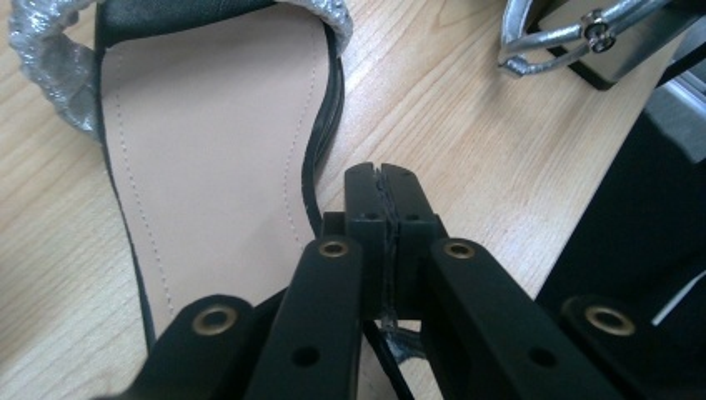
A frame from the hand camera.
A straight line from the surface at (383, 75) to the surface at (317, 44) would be 3 centimetres long.
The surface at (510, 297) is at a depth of 6 centimetres.
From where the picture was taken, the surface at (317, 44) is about 13 centimetres away.
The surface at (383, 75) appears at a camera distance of 15 centimetres.
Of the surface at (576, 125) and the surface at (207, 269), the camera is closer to the surface at (207, 269).
